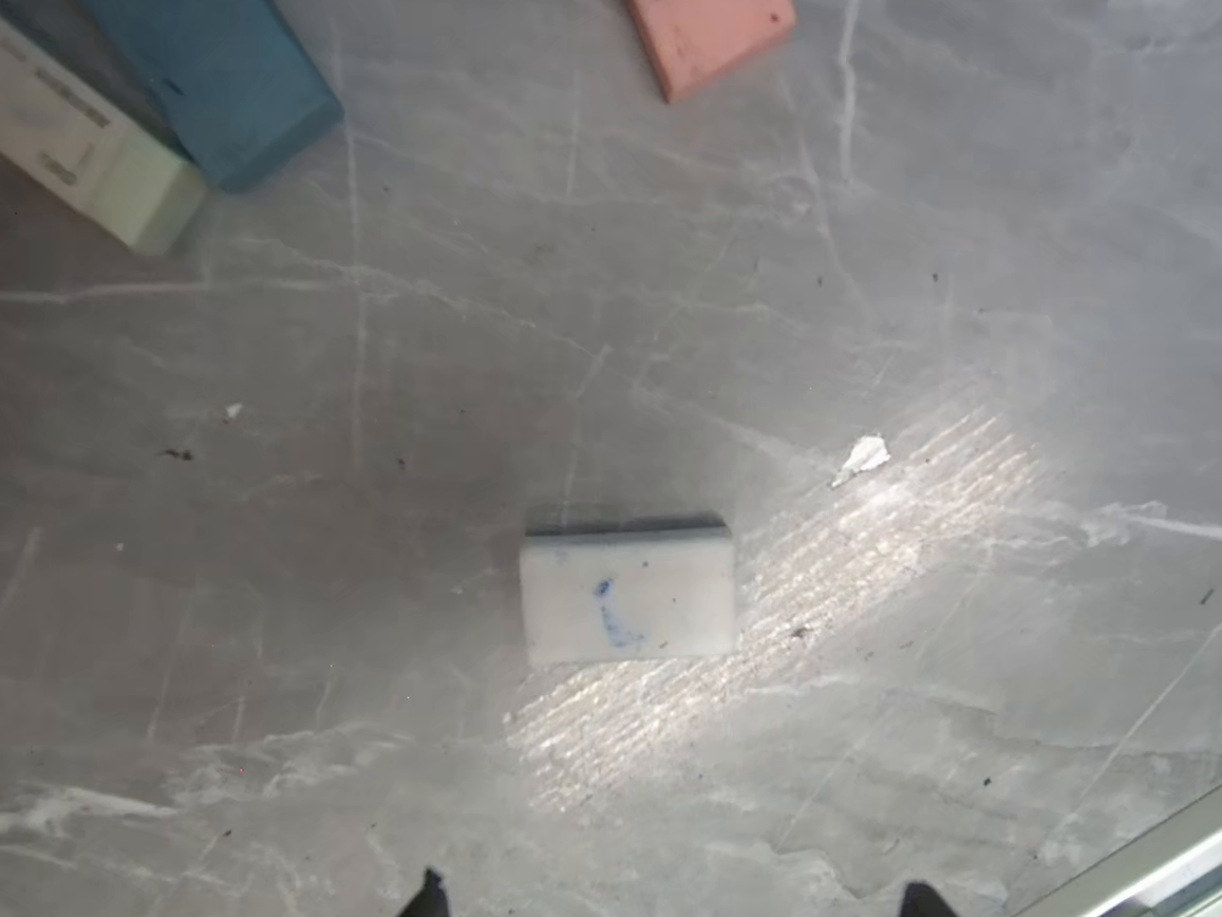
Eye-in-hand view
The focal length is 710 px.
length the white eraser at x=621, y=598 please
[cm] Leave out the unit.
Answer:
4.3
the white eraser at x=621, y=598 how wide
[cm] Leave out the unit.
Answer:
2.5
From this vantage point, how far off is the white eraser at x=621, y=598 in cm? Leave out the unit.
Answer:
14.5
